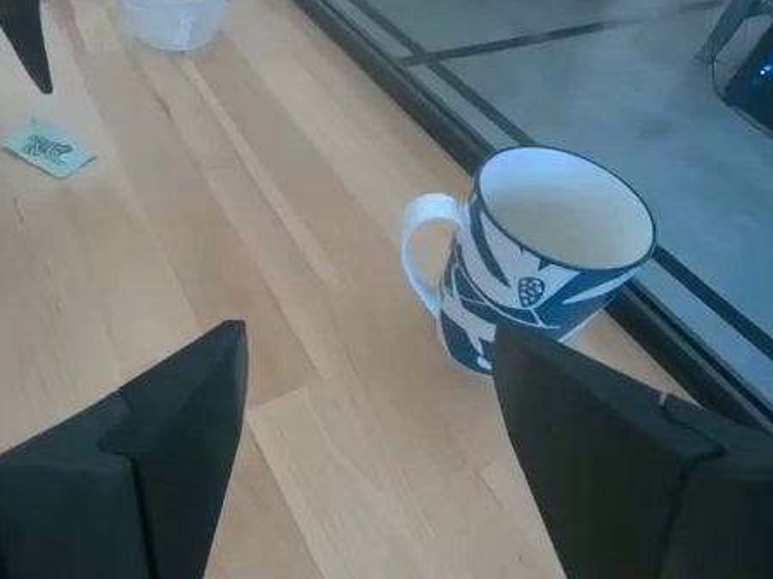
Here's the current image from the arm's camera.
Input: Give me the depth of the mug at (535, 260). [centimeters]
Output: 24.1 centimeters
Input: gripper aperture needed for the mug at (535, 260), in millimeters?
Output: 119 millimeters
